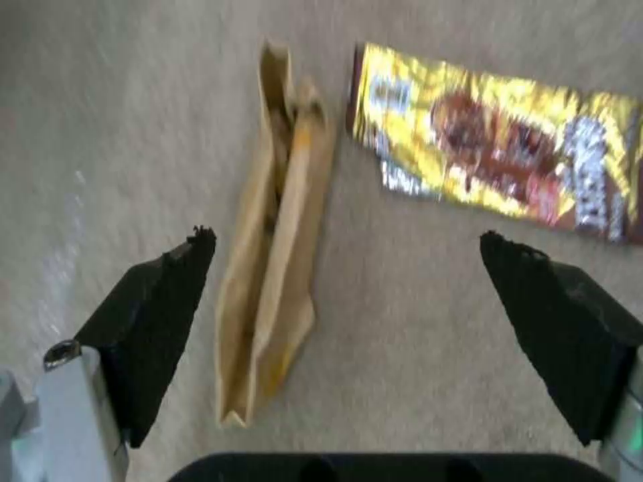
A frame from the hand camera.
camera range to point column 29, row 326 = 0.313 m.
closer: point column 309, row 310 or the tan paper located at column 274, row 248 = The tan paper located at column 274, row 248.
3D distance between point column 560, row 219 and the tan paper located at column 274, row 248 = 0.208 m.
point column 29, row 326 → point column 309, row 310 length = 0.279 m.
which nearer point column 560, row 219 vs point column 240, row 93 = Point column 560, row 219.
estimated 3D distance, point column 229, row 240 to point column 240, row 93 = 0.104 m.
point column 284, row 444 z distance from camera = 0.257 m.
